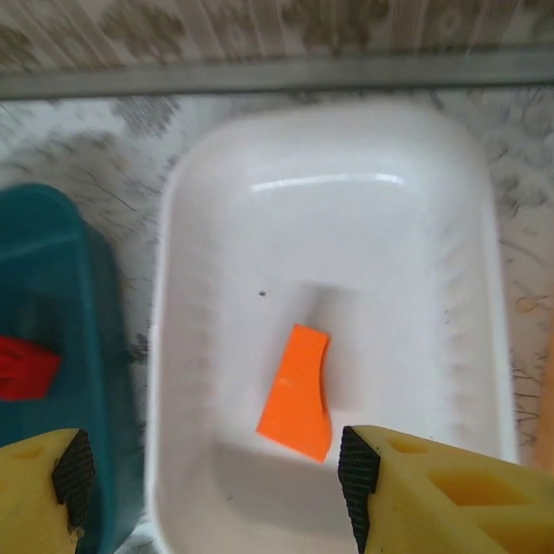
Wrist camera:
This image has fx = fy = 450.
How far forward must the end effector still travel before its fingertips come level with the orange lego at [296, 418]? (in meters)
0.114 meters.
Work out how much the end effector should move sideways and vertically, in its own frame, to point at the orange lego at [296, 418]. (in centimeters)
Right 4.5 centimeters, down 9.7 centimeters.
